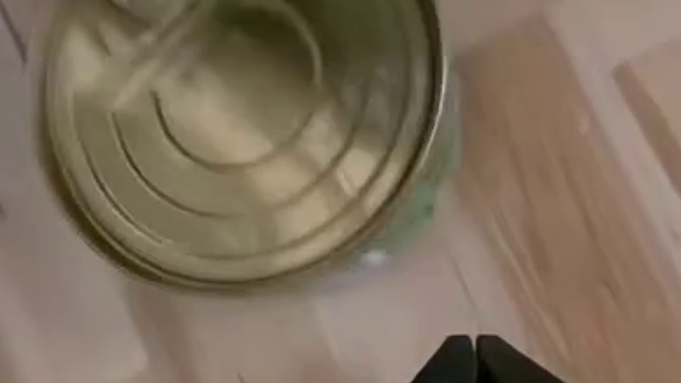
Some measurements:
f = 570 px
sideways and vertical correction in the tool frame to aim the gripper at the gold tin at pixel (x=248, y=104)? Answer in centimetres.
5.2 to the left, 4.3 up

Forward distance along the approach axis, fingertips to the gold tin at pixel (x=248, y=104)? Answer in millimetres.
41

